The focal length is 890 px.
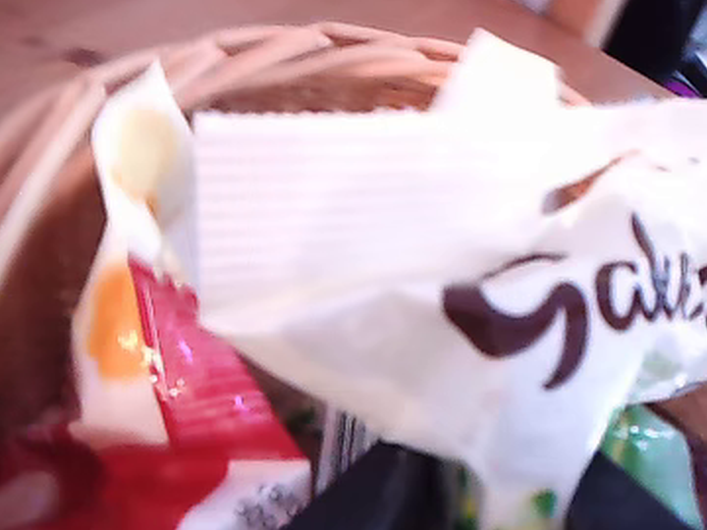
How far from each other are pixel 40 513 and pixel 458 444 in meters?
0.083

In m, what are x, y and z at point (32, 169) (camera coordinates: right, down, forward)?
(-0.059, -0.018, 0.172)

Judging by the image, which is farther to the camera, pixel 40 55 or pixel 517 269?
pixel 40 55

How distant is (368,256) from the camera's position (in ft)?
0.324

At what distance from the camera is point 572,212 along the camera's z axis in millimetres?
98

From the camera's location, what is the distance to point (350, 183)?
96 mm

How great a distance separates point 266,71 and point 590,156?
11.9 centimetres

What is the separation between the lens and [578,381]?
0.100 m

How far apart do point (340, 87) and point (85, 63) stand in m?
0.200

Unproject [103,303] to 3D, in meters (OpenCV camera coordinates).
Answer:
(-0.044, 0.007, 0.165)

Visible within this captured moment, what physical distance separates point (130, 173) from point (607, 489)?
0.113 metres

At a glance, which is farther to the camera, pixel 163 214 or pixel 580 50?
pixel 580 50

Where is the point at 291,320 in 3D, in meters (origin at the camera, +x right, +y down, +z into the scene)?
(-0.007, 0.006, 0.099)

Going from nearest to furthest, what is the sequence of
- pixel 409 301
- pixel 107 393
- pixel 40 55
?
1. pixel 409 301
2. pixel 107 393
3. pixel 40 55

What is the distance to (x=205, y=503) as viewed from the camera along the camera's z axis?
0.147 metres

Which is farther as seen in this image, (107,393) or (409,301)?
(107,393)

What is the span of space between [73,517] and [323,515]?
0.224 ft

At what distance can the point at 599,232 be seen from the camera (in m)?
0.099

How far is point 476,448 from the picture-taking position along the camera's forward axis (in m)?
0.102

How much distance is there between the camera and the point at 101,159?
0.173 metres

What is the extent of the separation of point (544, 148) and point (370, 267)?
0.024 meters

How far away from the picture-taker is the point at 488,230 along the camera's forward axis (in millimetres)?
99

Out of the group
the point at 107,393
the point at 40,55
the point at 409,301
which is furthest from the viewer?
the point at 40,55
